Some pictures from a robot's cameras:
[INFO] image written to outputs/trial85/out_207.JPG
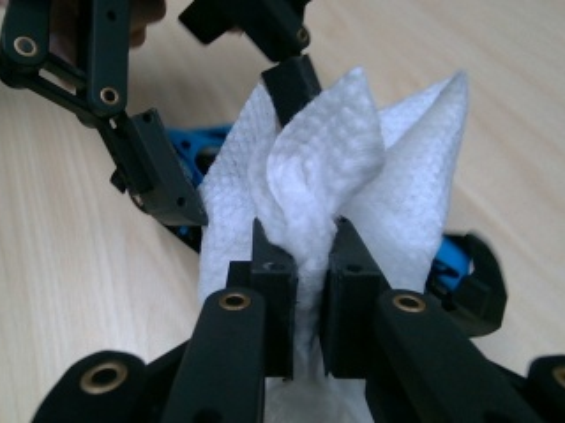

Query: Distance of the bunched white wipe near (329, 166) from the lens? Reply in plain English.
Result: 9.2 centimeters.
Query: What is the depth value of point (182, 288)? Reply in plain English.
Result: Close to 16.2 centimeters.
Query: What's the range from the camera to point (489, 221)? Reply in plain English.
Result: Close to 18.5 centimeters.
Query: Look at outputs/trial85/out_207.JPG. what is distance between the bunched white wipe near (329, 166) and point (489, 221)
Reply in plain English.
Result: They're about 12.7 centimeters apart.
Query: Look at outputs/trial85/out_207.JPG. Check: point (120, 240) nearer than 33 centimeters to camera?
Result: Yep.
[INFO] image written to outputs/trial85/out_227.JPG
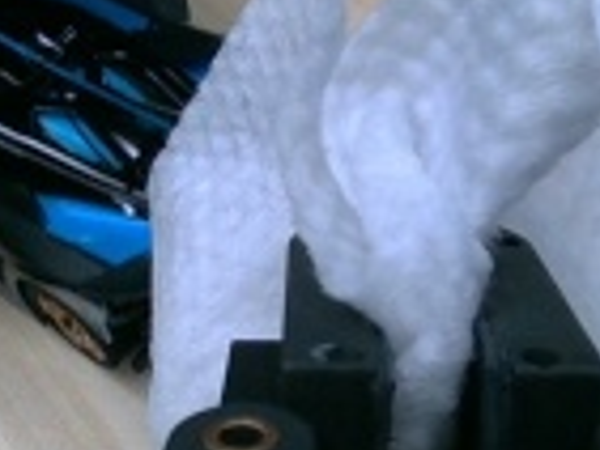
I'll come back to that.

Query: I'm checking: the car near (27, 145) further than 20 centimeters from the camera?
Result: Nope.
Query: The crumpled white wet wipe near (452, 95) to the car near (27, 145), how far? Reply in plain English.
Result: Straight line: 10.0 centimeters.
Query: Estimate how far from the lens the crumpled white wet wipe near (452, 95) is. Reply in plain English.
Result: 9.3 centimeters, roughly.
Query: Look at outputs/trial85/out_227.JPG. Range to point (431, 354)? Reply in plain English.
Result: Close to 8.4 centimeters.
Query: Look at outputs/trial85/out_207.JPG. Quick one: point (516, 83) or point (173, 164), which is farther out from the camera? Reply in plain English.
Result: Point (516, 83) is farther.
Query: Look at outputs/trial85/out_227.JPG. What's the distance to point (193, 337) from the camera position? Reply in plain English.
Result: Somewhere near 10.9 centimeters.
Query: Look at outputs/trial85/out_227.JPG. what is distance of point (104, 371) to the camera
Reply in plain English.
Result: The camera is 17.9 centimeters from point (104, 371).
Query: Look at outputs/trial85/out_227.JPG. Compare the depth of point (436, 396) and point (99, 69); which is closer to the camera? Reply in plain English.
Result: Point (436, 396) is in front.
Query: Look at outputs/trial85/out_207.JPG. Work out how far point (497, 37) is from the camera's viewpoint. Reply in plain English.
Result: Maybe 27.0 centimeters.
